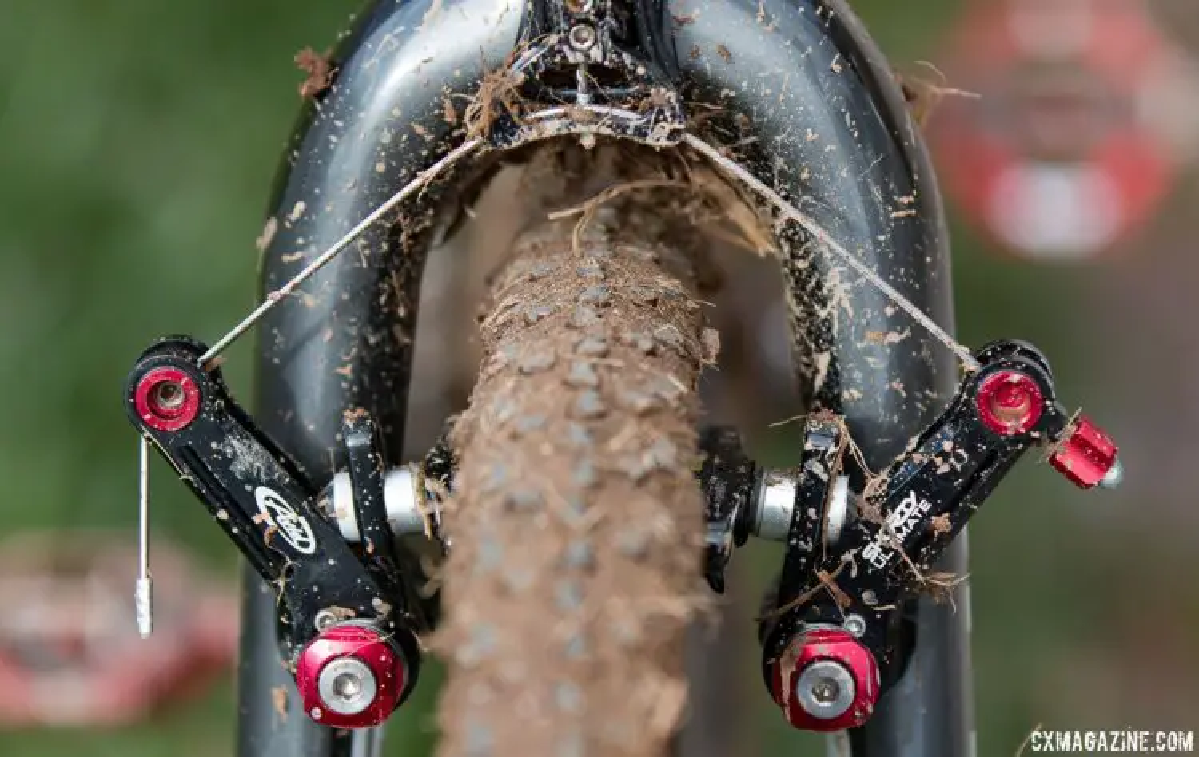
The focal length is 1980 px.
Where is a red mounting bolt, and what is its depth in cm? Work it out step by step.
Pixel: (350, 677)
Endpoints: (298, 685), (406, 666)
Span in the image = sqrt((406 - 298)^2 + (685 - 666)^2) = 110 px
True span ≈ 1.8 cm
Distance = focal length * true span / span in the image = 1980 * 1.8 / 110 = 32.4 cm
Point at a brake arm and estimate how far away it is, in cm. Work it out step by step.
Pixel: (288, 532)
Endpoints: (157, 344), (403, 698)
Span in the image = sqrt((403 - 157)^2 + (698 - 344)^2) = 431 px
True span ≈ 7.0 cm
Distance = focal length * true span / span in the image = 1980 * 7.0 / 431 = 32.2 cm
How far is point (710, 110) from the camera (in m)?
0.32
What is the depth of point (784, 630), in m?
0.33
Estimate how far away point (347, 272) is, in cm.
33.5
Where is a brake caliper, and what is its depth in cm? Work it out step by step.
Pixel: (888, 527)
Endpoints: (763, 646), (1051, 374)
Span in the image = sqrt((1051 - 763)^2 + (646 - 374)^2) = 396 px
True span ≈ 6.4 cm
Distance = focal length * true span / span in the image = 1980 * 6.4 / 396 = 32.0 cm
